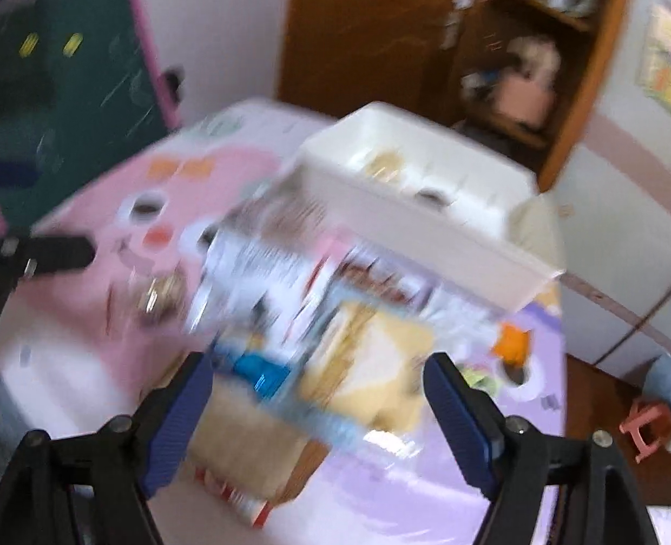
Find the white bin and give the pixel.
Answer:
(425, 198)

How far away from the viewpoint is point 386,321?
0.914ft

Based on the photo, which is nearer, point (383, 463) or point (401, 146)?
point (383, 463)

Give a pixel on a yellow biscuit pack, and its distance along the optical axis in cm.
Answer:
[371,349], 25.4 cm

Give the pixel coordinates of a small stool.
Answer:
(652, 425)

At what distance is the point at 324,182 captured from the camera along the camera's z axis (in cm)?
33.5

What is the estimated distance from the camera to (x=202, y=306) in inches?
10.12

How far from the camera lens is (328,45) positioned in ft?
4.418

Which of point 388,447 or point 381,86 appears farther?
point 381,86

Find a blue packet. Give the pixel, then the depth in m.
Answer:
(263, 371), 0.225 m

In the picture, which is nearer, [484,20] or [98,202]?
[98,202]

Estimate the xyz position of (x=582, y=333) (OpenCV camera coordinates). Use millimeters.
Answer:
(1038, 257, 1086)

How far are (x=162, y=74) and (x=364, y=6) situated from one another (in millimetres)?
1071

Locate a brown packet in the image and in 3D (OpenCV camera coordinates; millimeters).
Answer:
[247,452], at (-55, 115, 183)

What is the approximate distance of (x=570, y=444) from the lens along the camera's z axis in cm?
6.5

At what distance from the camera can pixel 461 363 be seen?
0.291m

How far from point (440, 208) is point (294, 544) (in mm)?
407

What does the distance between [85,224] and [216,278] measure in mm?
219

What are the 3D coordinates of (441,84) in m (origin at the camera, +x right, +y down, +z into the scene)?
(0.497, -0.855, 1.282)

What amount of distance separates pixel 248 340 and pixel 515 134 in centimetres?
96.7

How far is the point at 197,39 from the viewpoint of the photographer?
35.38 inches

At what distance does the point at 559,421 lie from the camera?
0.260m
